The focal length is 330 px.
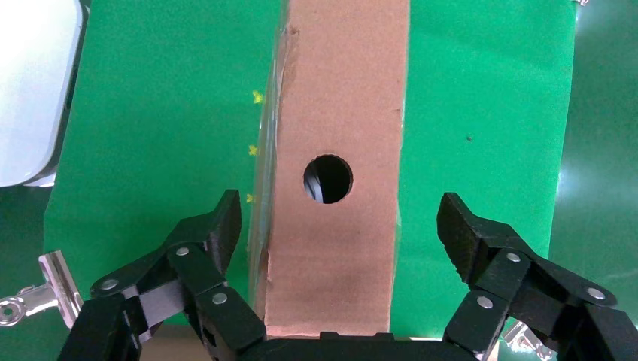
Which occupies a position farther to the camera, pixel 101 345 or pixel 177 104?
pixel 177 104

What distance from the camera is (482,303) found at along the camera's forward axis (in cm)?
8.4

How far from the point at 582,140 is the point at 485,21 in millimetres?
213

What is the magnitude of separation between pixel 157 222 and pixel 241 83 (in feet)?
0.610

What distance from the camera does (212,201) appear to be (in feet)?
1.236

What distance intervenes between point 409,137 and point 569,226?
0.259 metres

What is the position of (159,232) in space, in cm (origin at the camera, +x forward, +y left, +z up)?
(36.5, 18.1, -5.4)

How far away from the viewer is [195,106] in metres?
0.377

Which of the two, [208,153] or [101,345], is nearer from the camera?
[101,345]

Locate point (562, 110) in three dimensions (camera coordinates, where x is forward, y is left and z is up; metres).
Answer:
(0.446, -0.331, 0.102)

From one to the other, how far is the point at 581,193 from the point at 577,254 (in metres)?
0.084

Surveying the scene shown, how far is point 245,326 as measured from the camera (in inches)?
3.05

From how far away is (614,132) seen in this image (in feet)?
1.504

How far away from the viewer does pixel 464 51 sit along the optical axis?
0.426 meters

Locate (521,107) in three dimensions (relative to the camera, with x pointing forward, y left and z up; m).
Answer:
(0.438, -0.268, 0.104)

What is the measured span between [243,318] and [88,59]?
408 millimetres

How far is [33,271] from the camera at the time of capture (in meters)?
0.381

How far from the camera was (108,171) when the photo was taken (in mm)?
361

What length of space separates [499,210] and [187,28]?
17.63 inches

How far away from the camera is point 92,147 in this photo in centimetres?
36.0

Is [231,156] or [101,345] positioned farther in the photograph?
[231,156]
